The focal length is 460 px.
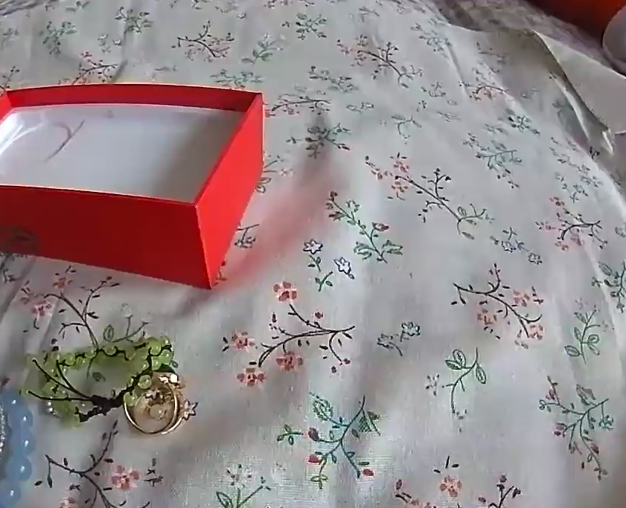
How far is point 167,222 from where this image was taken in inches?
7.32

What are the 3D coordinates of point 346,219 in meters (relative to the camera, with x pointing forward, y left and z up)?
(0.250, -0.018, 0.019)

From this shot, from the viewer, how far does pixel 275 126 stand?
311mm

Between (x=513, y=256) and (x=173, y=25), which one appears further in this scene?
(x=173, y=25)

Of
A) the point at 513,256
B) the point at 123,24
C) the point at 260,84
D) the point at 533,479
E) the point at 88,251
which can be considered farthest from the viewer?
the point at 123,24

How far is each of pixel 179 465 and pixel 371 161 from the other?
214 millimetres

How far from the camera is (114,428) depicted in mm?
167

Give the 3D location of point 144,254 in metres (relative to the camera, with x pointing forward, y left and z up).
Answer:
(0.206, 0.078, 0.002)

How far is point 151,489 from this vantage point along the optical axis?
0.151 metres

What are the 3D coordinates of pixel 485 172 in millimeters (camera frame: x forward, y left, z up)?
(306, -120, 62)

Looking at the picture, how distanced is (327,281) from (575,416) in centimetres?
14.3

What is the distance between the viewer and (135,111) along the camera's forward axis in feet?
0.806

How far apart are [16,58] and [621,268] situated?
0.568m

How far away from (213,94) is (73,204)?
0.096 m

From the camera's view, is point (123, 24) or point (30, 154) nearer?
point (30, 154)

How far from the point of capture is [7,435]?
5.94 inches

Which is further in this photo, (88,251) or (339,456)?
(88,251)

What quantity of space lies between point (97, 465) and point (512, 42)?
555 millimetres

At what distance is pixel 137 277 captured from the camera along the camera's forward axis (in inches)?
8.55

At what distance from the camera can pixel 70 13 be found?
0.399 meters

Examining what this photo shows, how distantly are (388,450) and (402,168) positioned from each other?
184 millimetres

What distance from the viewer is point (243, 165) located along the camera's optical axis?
0.229 metres

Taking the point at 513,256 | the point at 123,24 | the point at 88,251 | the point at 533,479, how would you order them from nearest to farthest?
the point at 533,479
the point at 88,251
the point at 513,256
the point at 123,24
